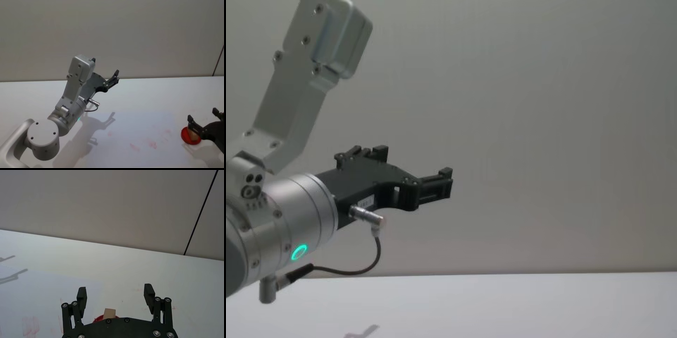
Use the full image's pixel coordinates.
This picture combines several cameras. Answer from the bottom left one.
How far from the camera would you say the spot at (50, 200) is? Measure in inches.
17.5 inches.
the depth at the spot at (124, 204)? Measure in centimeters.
41.7 centimeters.
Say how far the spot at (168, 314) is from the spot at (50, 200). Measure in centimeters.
46.3 centimeters.
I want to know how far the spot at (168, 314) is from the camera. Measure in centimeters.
13.7 centimeters.
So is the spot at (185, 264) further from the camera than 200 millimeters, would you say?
Yes.
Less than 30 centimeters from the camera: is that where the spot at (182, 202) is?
No.
